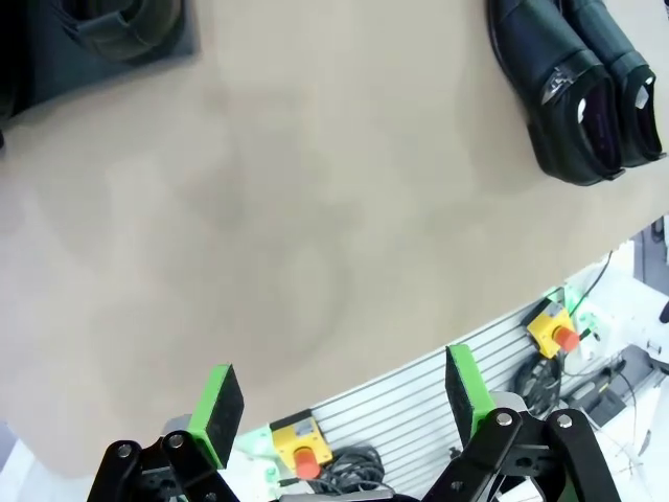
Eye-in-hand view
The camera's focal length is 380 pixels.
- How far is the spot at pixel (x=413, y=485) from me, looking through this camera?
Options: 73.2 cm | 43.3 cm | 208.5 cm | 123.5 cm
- 73.2 cm
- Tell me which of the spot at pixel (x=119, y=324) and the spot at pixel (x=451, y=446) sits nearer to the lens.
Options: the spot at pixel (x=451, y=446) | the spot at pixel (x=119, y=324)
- the spot at pixel (x=119, y=324)
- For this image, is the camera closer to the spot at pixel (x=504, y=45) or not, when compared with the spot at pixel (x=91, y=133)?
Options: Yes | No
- No
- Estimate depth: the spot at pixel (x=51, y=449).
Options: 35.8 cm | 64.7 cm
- 35.8 cm
